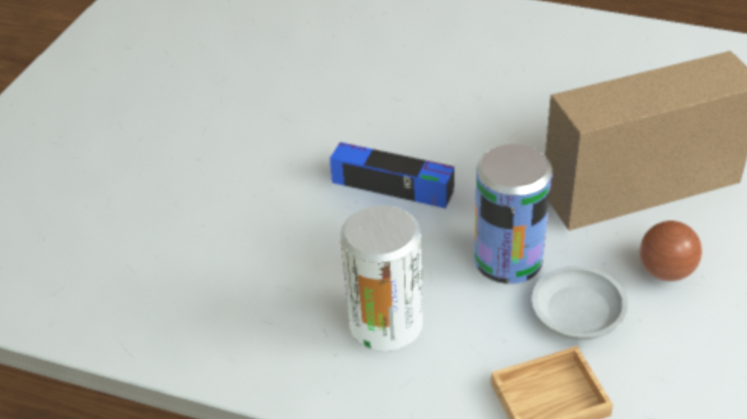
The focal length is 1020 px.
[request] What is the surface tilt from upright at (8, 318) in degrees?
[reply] 90 deg
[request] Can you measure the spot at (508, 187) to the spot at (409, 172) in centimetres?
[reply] 17 cm
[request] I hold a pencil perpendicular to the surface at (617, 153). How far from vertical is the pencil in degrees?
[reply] 90 deg
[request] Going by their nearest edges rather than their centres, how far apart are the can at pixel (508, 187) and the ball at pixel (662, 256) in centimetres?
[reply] 9 cm
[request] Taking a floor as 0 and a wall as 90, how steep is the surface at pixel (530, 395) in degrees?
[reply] 0 deg
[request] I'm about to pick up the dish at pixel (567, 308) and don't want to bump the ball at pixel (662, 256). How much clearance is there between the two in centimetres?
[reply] 3 cm
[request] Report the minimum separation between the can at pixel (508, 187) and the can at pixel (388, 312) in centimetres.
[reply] 7 cm
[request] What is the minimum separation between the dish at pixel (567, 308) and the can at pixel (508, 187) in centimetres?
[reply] 1 cm
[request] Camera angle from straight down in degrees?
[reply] 47 deg
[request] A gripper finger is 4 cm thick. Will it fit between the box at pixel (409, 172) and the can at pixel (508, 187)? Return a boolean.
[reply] true
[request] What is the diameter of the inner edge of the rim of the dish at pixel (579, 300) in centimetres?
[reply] 8 cm
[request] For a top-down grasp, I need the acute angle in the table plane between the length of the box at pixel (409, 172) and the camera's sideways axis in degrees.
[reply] 21 deg
